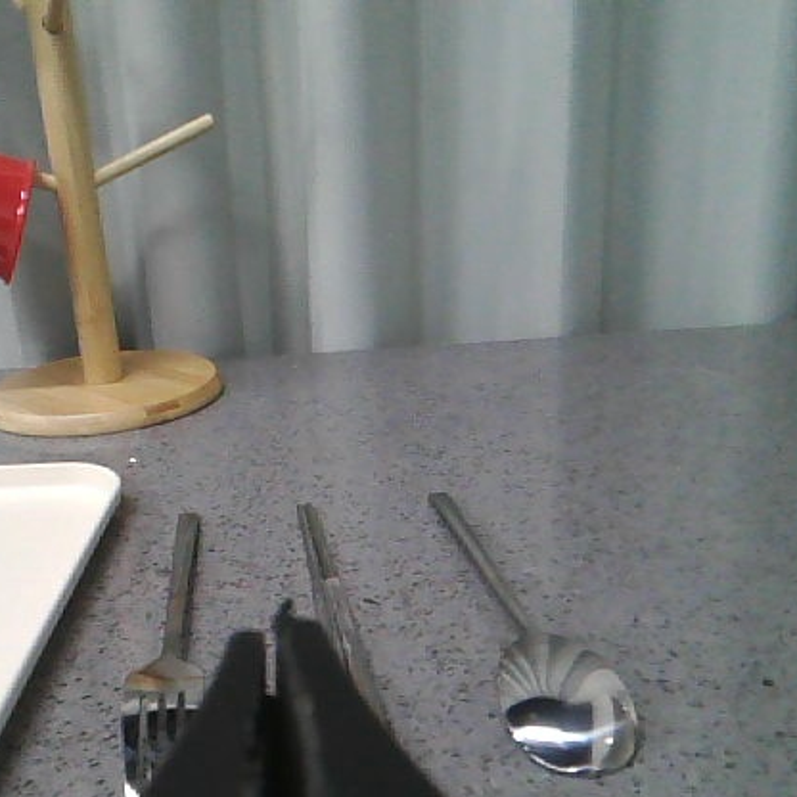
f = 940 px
> If a marble started at the spoon at (550, 690) and rolled straight toward the left edge of the photo, would it cross the photo's centre line?
Yes.
> Between the fork at (169, 661) and the spoon at (550, 690), which has the larger pixel column number, counting from the image's left edge: the fork at (169, 661) or the spoon at (550, 690)?
The spoon.
